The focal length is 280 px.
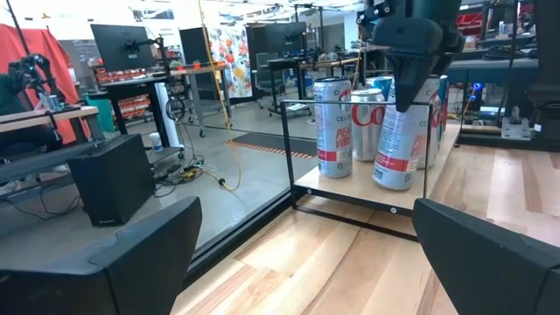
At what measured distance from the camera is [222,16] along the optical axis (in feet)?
14.537

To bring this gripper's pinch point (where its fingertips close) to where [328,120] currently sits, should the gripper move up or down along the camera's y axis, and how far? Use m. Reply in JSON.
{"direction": "up", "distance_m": 0.081}

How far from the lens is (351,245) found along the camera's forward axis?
1.225 ft

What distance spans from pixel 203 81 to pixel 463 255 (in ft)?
13.777

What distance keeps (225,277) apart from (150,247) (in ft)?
0.976

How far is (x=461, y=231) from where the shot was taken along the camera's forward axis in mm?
82

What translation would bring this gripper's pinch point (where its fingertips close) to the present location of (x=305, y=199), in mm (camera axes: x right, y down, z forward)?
(31, 50, 386)

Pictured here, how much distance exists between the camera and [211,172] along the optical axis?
2456 millimetres

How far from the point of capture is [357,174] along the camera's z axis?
1.536 ft

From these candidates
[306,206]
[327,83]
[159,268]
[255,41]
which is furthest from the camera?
[255,41]

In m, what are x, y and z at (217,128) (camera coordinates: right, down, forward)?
(-0.885, -0.441, 3.862)

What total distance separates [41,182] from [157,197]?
127.5 centimetres

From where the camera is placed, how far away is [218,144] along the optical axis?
3.217 meters

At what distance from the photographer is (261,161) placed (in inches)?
104.23

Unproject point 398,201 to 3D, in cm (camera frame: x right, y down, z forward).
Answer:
(15.5, 5.5, 37.7)

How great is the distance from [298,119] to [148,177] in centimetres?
218.0

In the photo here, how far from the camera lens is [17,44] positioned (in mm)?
2234

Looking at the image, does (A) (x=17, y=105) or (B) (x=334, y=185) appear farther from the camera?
(A) (x=17, y=105)

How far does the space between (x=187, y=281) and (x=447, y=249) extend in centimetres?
31.8

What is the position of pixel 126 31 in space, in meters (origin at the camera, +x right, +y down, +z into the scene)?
(-1.222, -1.008, 2.198)

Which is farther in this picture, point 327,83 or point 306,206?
point 306,206

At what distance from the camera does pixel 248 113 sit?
4.461m

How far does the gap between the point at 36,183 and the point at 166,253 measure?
3.253 meters

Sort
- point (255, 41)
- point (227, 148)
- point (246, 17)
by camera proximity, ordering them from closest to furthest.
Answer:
point (227, 148), point (255, 41), point (246, 17)

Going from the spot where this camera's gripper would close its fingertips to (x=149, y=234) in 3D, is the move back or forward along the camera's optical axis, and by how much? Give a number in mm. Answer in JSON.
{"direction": "back", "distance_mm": 36}

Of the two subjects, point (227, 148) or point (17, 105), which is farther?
point (227, 148)

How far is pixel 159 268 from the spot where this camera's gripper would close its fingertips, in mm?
56
